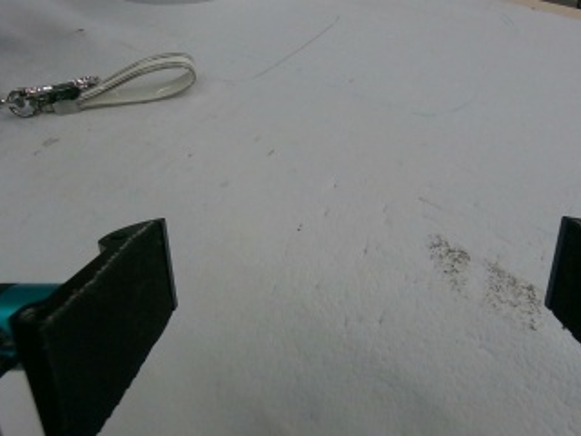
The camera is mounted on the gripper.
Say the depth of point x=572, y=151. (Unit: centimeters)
roughly 20.9 cm
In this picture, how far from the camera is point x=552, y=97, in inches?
roughly 9.6 in
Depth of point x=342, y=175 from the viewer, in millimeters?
roughly 204 mm
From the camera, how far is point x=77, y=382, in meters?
roughly 0.063 m
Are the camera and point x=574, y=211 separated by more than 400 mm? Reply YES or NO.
NO
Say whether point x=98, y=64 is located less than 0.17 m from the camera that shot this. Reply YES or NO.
NO
